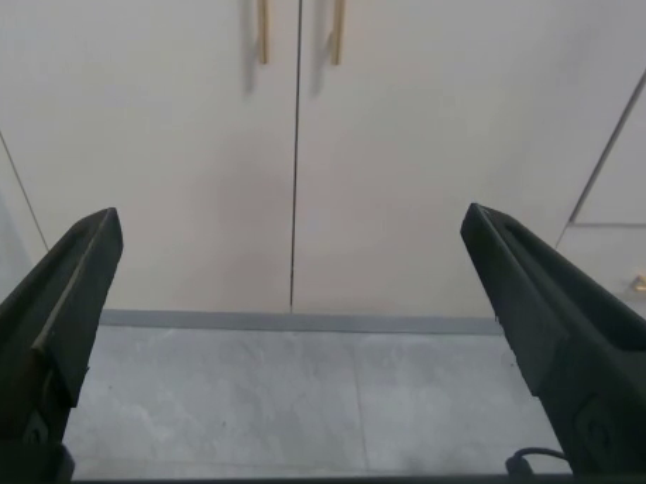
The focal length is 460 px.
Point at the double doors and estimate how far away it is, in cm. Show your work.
Location: (164, 151)
Endpoints: (9, 149), (602, 149)
Span in the image = 602 − 9 = 593 px
Real span ≈ 80.4 cm
Depth = focal length × real span / span in the image = 460 × 80.4 / 593 = 62.4 cm
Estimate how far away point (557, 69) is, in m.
0.536
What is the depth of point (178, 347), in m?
0.913
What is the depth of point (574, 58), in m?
0.527
